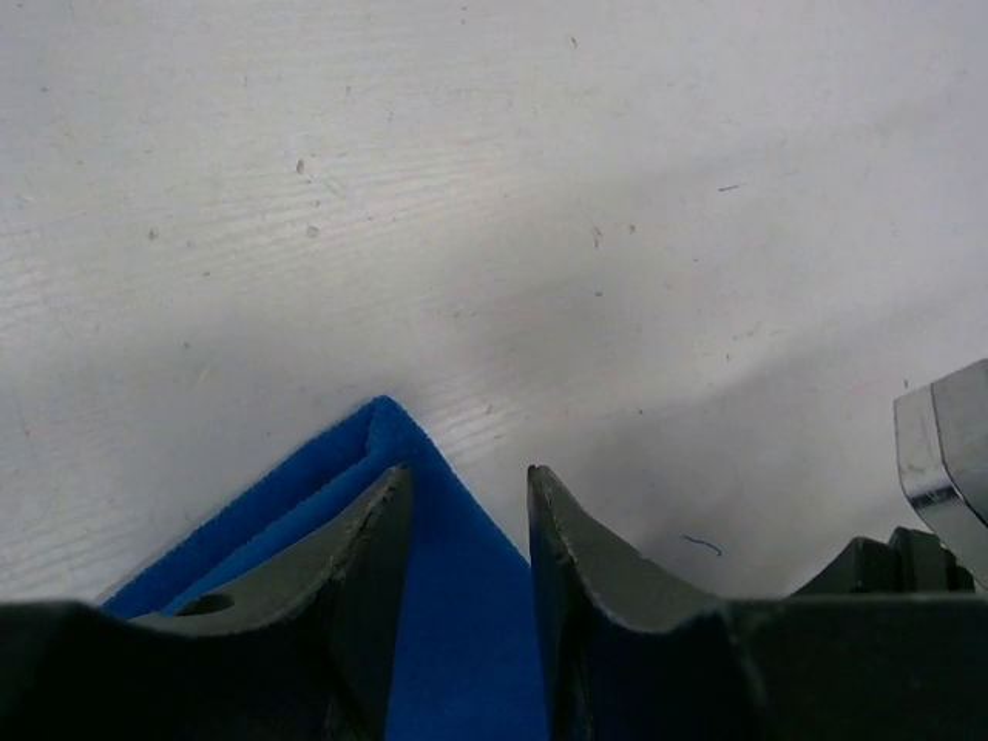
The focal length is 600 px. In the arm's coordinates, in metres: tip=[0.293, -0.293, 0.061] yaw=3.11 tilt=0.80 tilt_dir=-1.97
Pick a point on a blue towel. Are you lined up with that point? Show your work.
Blue towel: at (468, 675)
Where the gripper would land if lowered vertically: (425, 438)
Offset right in the image ≈ 0.016 m
Offset up in the image ≈ -0.086 m
Image right, in the arm's axes = (cos(yaw), sin(yaw)) = (cos(3.11), sin(3.11)) = (-1.000, 0.032)
Image up, in the arm's axes = (-sin(yaw), cos(yaw)) = (-0.032, -1.000)
Move = offset right * image right + offset up * image up = 0.016 * (-1.000, 0.032) + (-0.086) * (-0.032, -1.000) = (-0.013, 0.087) m
New position = tip + move = (0.293, -0.293) + (-0.013, 0.087) = (0.280, -0.206) m
Length of the move = sqrt((-0.013)^2 + 0.087^2) = 0.088 m
Lined up (within 0.02 m)? 0.088 >= 0.02, so no
